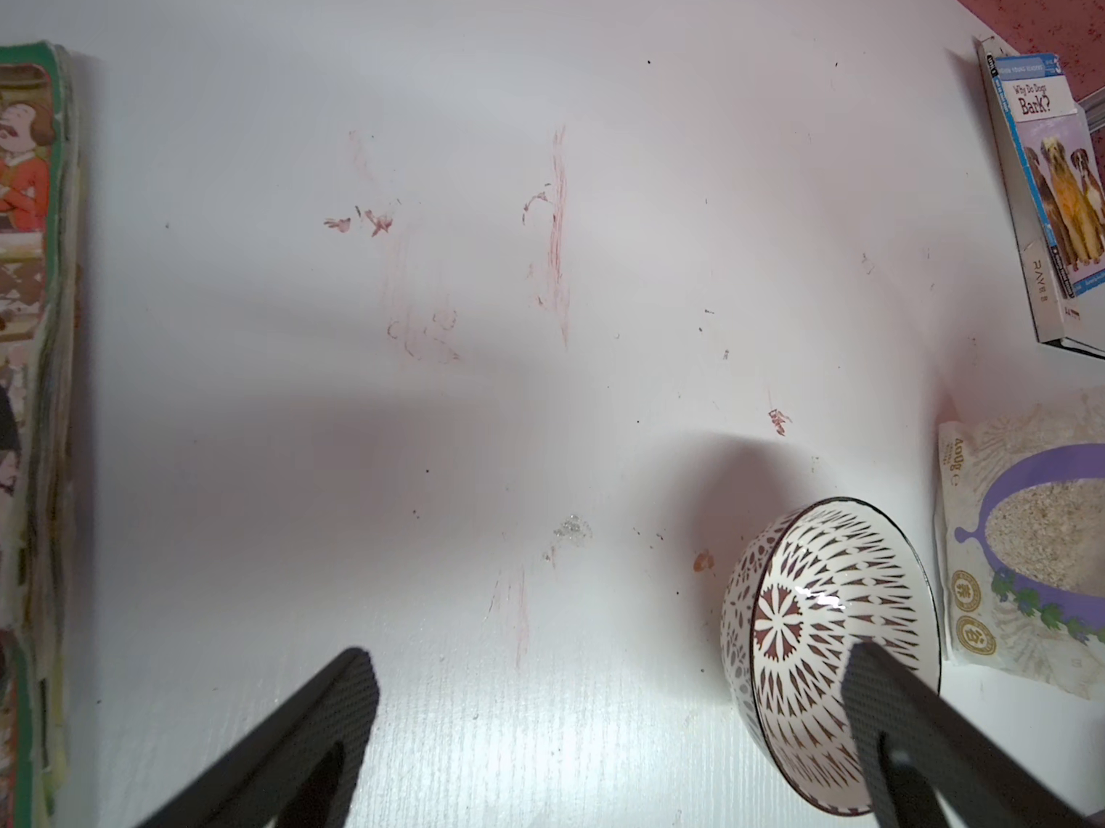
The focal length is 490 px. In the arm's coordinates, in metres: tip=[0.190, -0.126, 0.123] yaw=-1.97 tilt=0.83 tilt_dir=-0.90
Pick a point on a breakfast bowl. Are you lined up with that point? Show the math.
Breakfast bowl: at (830, 585)
Going straight down, the gripper lands at: (477, 591)
Gap right in the image: about 0.175 m
Gap up in the image: about -0.006 m
Image right, in the arm's axes = (cos(yaw), sin(yaw)) = (cos(-1.97), sin(-1.97)) = (-0.389, -0.921)
Image up, in the arm's axes = (-sin(yaw), cos(yaw)) = (0.921, -0.389)
Move = gap right * image right + gap up * image up = 0.175 * (-0.389, -0.921) + (-0.006) * (0.921, -0.389) = (-0.074, -0.159) m
Goal = tip + move = (0.190, -0.126) + (-0.074, -0.159) = (0.116, -0.285) m
Distance to move = sqrt((-0.074)^2 + (-0.159)^2) = 0.175 m
Lined up (within 0.02 m)? 0.175 >= 0.02, so no
